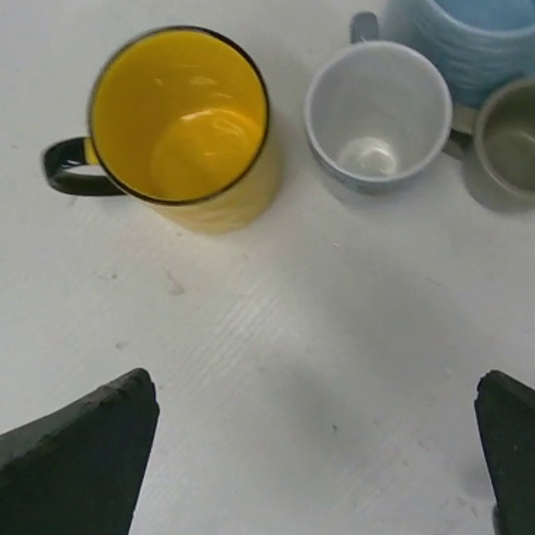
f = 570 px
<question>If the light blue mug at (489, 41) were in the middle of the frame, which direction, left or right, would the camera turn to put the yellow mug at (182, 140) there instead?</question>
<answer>Left.</answer>
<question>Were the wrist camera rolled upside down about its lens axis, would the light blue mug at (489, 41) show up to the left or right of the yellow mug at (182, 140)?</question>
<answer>Left.</answer>
